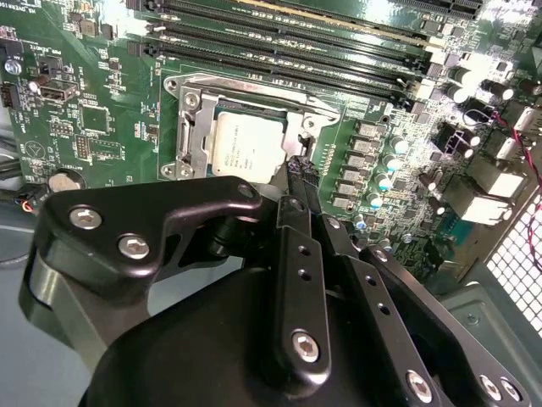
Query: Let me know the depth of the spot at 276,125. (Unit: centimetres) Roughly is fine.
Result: I'd say 19 cm.
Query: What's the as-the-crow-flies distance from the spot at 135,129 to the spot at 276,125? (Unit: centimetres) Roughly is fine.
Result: That's roughly 9 cm.
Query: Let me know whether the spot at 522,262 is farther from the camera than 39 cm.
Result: nope
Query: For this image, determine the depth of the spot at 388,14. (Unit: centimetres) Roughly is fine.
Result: 17 cm, roughly.
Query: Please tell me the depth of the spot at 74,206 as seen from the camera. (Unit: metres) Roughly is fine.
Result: The depth is 0.07 m.
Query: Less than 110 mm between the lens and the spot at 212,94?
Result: nope
